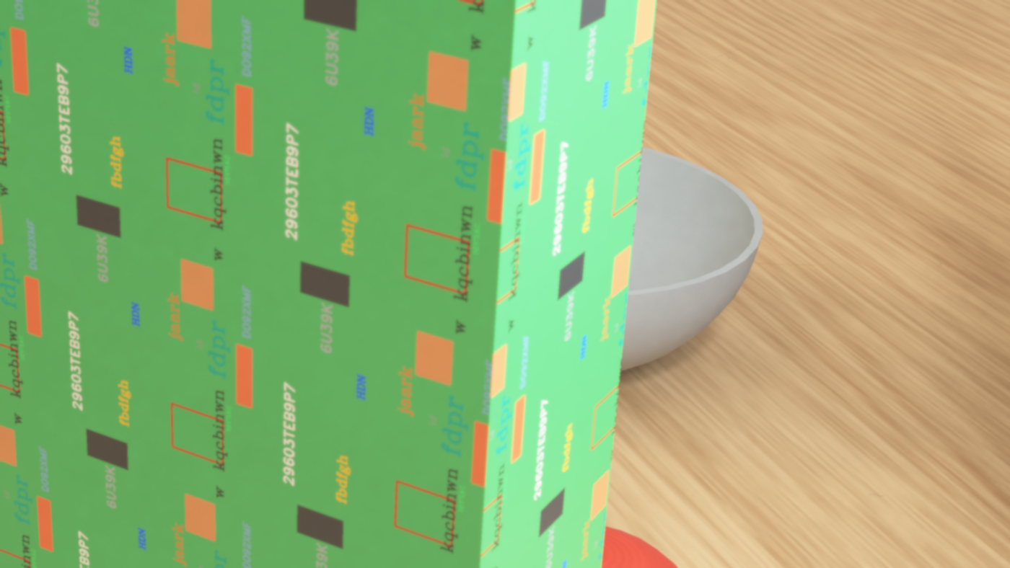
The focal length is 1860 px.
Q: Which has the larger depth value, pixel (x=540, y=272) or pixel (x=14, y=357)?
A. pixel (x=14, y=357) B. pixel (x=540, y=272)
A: A.
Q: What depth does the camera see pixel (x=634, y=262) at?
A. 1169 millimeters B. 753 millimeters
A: B.
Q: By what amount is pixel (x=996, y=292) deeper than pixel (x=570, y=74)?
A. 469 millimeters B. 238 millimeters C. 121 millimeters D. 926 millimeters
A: A.
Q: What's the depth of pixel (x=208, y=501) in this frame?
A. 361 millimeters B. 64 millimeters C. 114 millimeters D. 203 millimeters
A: A.
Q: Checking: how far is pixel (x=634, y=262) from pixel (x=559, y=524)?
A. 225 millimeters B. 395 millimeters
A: B.
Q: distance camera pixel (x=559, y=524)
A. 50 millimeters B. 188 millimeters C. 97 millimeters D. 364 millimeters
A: D.
